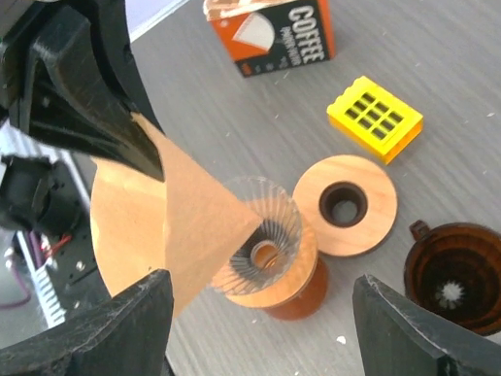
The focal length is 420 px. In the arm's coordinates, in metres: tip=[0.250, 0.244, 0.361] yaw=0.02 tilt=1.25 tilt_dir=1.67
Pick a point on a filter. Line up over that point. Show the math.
Filter: at (259, 262)
Spot straight below the gripper: (340, 354)
Error right in the picture ~ -0.059 m
Error up in the picture ~ 0.072 m
Picture right, in the arm's axes = (cos(yaw), sin(yaw)) = (cos(0.02), sin(0.02)) = (1.000, 0.020)
Picture up, in the arm's axes = (-sin(yaw), cos(yaw)) = (-0.020, 1.000)
Move = error right * picture right + error up * picture up = -0.059 * (1.000, 0.020) + 0.072 * (-0.020, 1.000) = (-0.060, 0.071) m
Target = tip + move = (0.250, 0.244) + (-0.060, 0.071) = (0.190, 0.315) m
Distance to move = sqrt((-0.060)**2 + 0.071**2) = 0.093 m
Lined up before moving (within 0.02 m)? 0.093 >= 0.02, so no
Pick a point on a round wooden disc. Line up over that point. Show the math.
Round wooden disc: at (346, 173)
Spot straight below the gripper: (340, 354)
Error right in the picture ~ 0.022 m
Error up in the picture ~ 0.201 m
Picture right, in the arm's axes = (cos(yaw), sin(yaw)) = (cos(0.02), sin(0.02)) = (1.000, 0.020)
Picture up, in the arm's axes = (-sin(yaw), cos(yaw)) = (-0.020, 1.000)
Move = error right * picture right + error up * picture up = 0.022 * (1.000, 0.020) + 0.201 * (-0.020, 1.000) = (0.018, 0.201) m
Target = tip + move = (0.250, 0.244) + (0.018, 0.201) = (0.268, 0.445) m
Distance to move = sqrt(0.018**2 + 0.201**2) = 0.202 m
Lined up before moving (within 0.02 m)? 0.202 >= 0.02, so no
